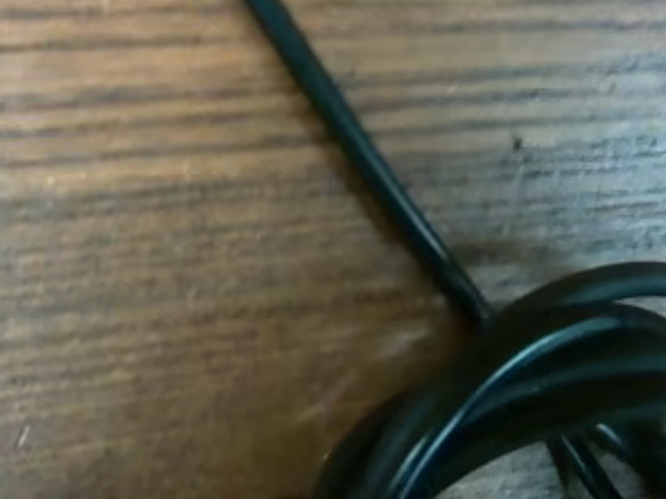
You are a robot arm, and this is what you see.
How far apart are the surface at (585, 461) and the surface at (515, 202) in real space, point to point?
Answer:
1.6 in
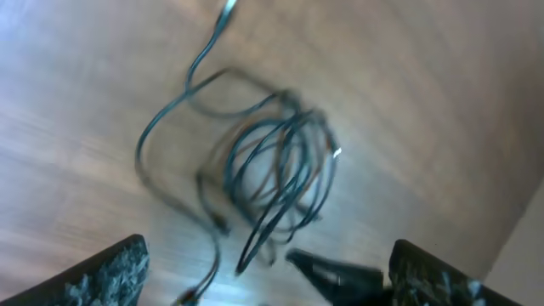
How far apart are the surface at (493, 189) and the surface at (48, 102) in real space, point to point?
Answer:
31.3 in
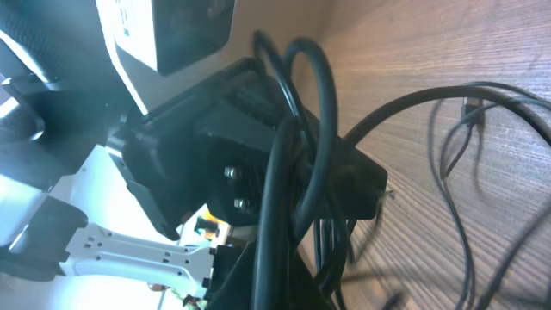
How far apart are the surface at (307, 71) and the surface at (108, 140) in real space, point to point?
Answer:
32.3 in
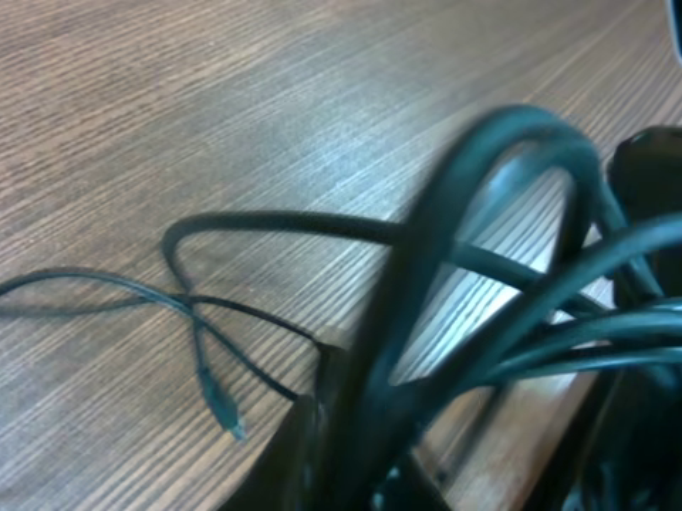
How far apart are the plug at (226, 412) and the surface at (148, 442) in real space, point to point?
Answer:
1.5 in
